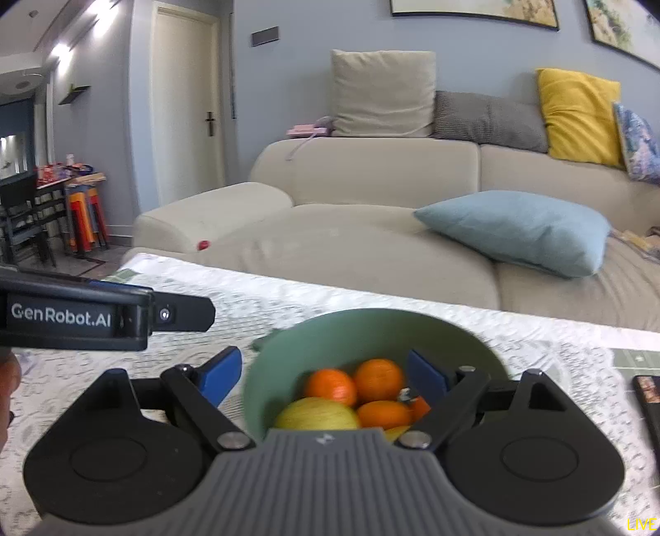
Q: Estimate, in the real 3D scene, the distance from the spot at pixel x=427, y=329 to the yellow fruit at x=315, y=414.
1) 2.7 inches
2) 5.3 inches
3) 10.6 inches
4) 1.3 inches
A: 2
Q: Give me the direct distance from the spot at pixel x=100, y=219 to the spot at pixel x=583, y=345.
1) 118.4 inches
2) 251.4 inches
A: 1
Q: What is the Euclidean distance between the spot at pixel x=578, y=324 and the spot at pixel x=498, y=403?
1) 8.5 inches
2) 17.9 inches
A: 2
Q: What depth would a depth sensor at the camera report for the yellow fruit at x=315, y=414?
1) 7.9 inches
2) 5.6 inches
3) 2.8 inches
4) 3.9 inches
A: 1
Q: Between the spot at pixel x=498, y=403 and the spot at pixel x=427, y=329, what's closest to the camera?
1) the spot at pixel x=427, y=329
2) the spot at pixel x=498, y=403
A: 2
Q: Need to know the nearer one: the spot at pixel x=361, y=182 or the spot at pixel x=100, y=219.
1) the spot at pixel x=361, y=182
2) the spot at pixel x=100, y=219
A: 1
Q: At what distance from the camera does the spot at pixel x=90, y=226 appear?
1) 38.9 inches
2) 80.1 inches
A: 2
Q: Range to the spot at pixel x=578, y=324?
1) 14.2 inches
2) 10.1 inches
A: 1
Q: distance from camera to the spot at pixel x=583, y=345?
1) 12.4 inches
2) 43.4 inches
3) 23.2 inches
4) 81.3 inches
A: 1
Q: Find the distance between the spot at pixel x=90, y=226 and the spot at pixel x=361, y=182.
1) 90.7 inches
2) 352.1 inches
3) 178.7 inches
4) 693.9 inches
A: 1
